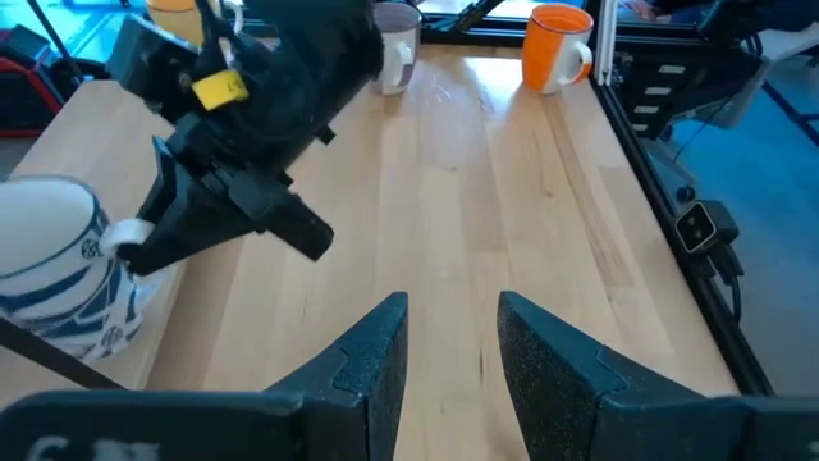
Q: What's the camera's distance to the blue mug?
A: 0.238m
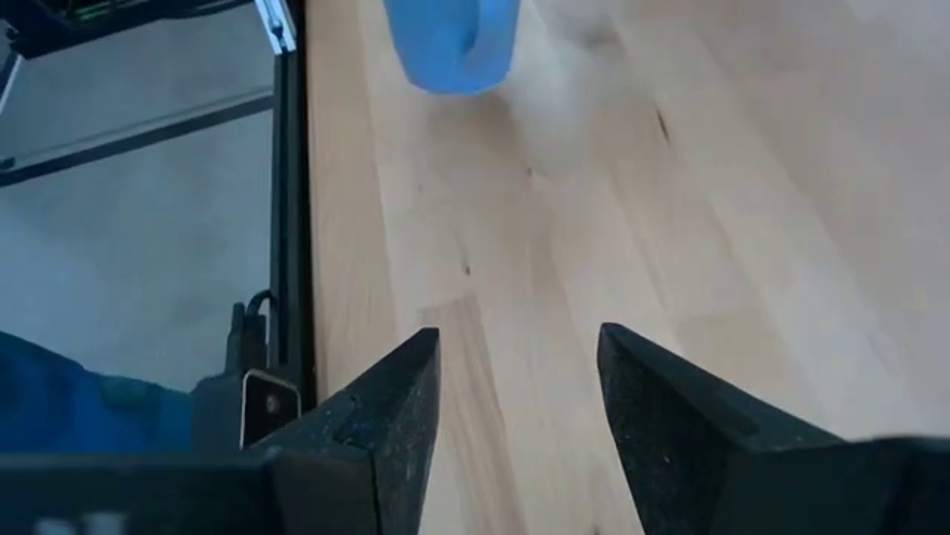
Q: What's the camera's distance to the blue mug?
A: 0.253m
